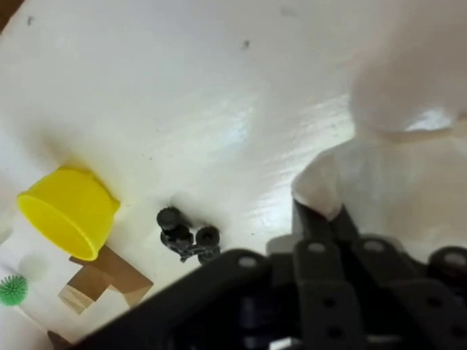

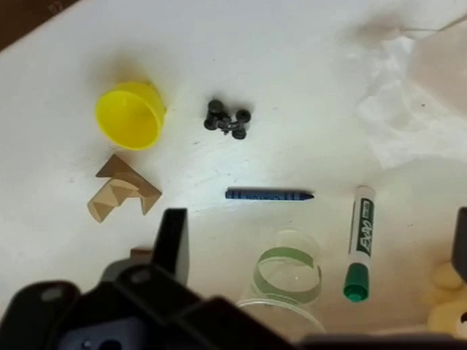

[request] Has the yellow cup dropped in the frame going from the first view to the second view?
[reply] no
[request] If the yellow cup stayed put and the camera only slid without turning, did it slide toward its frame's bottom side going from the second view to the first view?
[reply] no
